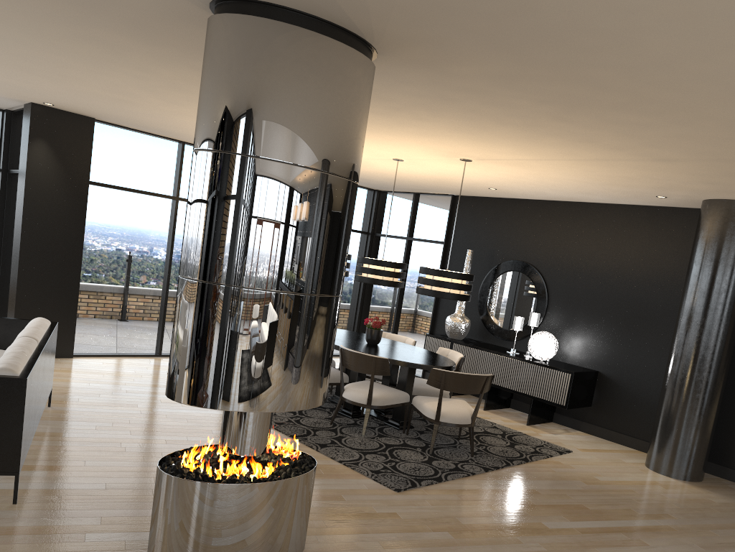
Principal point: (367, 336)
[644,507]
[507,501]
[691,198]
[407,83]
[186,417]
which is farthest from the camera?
[691,198]

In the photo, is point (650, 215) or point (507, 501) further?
point (650, 215)

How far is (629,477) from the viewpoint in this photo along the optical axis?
6.08 m

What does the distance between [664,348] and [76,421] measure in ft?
19.7

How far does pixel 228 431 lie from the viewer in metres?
3.27

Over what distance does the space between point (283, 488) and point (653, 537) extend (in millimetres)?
2987

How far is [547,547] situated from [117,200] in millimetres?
6098

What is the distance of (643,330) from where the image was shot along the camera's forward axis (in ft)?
23.6

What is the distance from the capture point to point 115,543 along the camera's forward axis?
3396 mm

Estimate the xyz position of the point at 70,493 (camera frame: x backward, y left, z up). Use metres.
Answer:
(-3.91, 1.83, -0.97)

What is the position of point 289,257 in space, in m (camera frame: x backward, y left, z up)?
(-3.00, 0.37, 0.37)

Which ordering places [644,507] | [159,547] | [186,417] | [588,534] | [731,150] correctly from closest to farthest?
[159,547], [731,150], [588,534], [644,507], [186,417]

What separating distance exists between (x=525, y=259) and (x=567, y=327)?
1078 mm

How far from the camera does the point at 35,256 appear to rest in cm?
692

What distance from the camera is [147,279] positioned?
26.1ft

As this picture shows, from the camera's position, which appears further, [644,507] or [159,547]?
[644,507]

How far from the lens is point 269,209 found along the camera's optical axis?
2.91m

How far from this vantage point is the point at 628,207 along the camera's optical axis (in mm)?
7333

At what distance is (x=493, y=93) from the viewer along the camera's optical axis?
3648mm

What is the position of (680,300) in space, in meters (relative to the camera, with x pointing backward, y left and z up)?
(-6.91, -3.41, 0.40)

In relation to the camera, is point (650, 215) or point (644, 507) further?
point (650, 215)

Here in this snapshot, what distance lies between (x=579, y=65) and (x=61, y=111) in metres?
5.87

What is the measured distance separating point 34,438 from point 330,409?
2.96 m
